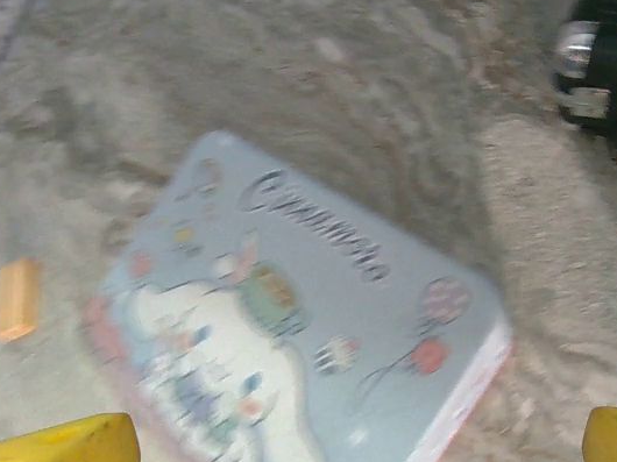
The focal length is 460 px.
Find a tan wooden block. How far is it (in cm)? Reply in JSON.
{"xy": [15, 297], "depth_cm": 35.4}
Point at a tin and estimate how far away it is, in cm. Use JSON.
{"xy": [284, 377], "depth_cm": 17.5}
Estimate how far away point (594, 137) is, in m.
0.229
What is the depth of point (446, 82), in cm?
27.3
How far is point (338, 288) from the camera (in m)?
0.176
